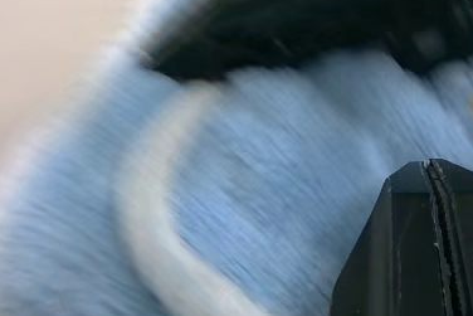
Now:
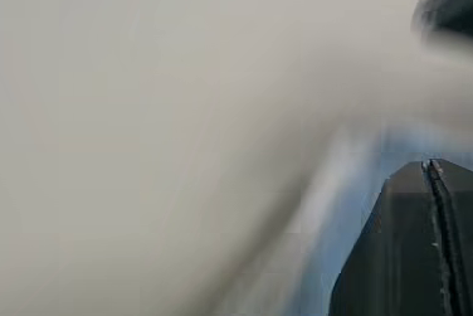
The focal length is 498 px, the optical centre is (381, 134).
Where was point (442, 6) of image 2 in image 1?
moved
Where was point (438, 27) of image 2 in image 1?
moved
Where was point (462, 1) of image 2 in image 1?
moved
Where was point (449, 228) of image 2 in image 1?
on the gripper
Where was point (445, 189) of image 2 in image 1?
on the gripper
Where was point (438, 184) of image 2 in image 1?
on the gripper
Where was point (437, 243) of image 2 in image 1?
on the gripper
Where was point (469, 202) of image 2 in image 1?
on the gripper
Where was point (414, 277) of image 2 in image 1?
on the gripper
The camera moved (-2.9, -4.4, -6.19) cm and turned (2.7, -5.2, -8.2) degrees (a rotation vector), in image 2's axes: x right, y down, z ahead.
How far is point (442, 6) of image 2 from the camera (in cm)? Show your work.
Same point in image 1: it moved, so can't triangulate
Depth by eye ≈ 13.7 cm
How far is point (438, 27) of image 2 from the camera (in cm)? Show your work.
Same point in image 1: it moved, so can't triangulate
Depth by eye ≈ 13.8 cm
